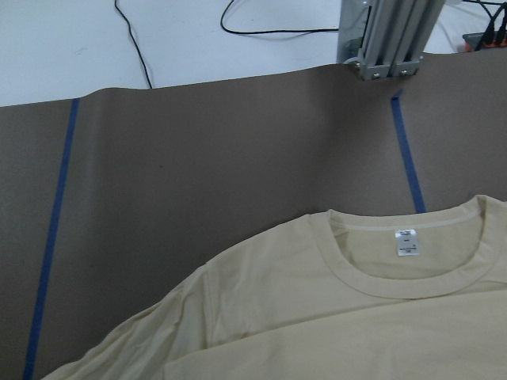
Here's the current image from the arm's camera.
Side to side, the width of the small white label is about two centimetres.
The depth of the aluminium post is thirty-nine centimetres.
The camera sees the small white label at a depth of thirty-six centimetres.
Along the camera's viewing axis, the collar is thirty-five centimetres out.
